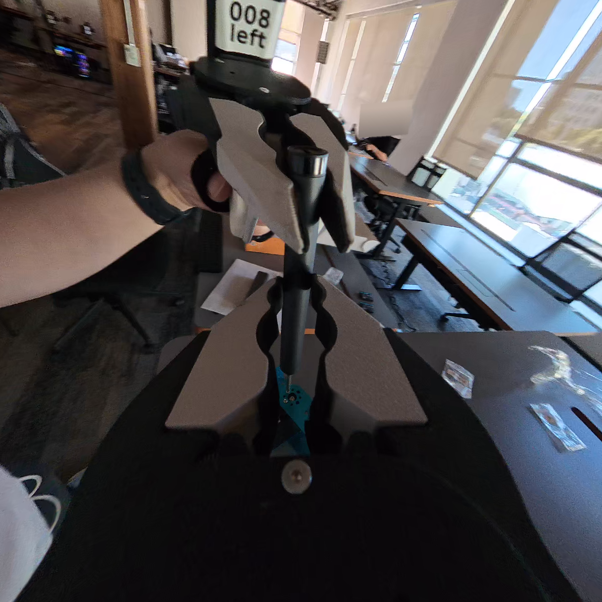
In terms of depth, which comes first from the camera: the spot at pixel [8, 118] or the teal metal bracket @ [293, 403]? Answer: teal metal bracket @ [293, 403]
How far from the camera would you say the spot at pixel [435, 61] is (m)? Roughly is fine. Number only. Answer: 4.09
What depth does the camera see the spot at pixel [256, 452] at (m)? Roughly is fine. Number only. Answer: 0.24
Does the camera see the spot at pixel [146, 194] from a shorter distance than the spot at pixel [171, 346]? Answer: yep
Tell which is farther away: the spot at pixel [414, 80] or the spot at pixel [167, 408]. Answer: spot at pixel [414, 80]
